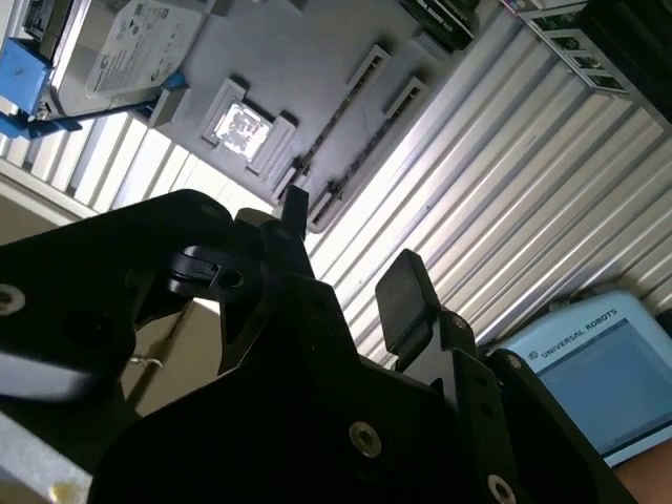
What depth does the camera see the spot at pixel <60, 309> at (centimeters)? 6.4
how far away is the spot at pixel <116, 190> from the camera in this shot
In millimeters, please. 377
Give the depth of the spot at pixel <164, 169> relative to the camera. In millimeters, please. 368
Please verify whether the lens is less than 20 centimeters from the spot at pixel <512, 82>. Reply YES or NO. NO
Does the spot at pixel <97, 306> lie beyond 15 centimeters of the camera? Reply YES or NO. NO
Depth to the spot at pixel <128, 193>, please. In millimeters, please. 379
